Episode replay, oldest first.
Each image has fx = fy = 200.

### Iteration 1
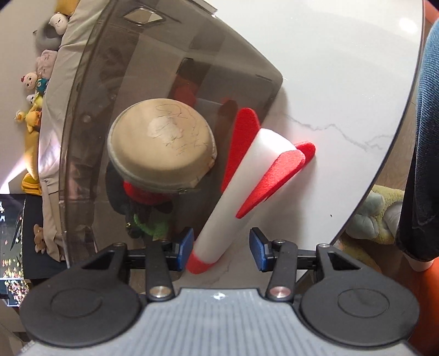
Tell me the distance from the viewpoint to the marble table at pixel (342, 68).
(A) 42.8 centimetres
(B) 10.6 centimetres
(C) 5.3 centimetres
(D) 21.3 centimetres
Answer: B
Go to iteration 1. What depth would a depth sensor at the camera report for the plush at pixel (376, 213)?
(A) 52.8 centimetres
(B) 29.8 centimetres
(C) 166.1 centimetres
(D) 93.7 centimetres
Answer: B

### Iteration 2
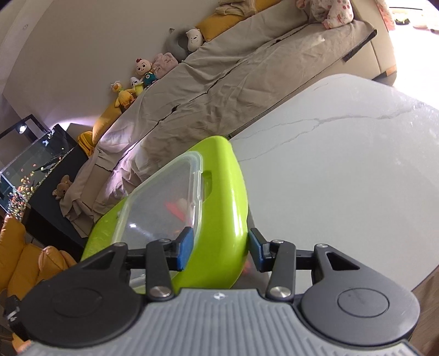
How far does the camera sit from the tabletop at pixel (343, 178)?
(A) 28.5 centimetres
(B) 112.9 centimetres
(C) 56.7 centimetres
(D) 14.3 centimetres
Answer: A

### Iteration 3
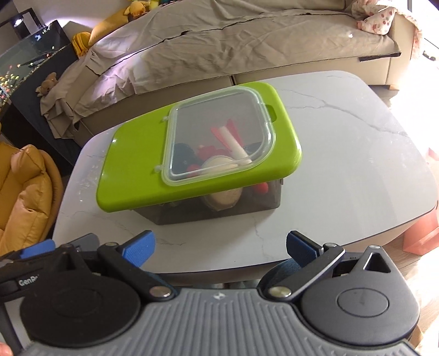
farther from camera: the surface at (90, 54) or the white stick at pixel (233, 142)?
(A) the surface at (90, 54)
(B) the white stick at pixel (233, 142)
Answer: A
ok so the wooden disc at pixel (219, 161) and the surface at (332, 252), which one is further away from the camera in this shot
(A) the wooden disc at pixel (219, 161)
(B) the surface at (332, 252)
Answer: A
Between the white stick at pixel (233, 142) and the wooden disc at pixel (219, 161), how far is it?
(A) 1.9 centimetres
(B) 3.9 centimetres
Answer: B
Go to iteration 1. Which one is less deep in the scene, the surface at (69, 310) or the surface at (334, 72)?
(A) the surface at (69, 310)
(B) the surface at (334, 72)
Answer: A
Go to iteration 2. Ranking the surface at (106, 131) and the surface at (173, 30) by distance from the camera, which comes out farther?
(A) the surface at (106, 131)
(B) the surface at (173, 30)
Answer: A
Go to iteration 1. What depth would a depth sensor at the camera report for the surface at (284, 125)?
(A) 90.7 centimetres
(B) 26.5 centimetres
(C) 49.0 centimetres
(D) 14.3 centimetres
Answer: D
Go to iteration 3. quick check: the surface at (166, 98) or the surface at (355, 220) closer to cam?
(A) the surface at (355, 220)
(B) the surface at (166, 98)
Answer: A
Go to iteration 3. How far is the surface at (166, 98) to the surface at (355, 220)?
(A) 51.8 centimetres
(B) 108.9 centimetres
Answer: B
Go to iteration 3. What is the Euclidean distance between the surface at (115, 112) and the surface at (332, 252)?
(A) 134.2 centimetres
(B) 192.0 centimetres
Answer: A
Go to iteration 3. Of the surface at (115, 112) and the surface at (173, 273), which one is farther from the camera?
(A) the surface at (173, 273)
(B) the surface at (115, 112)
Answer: B
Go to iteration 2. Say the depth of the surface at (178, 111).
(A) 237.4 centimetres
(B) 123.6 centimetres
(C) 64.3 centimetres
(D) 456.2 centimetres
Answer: B
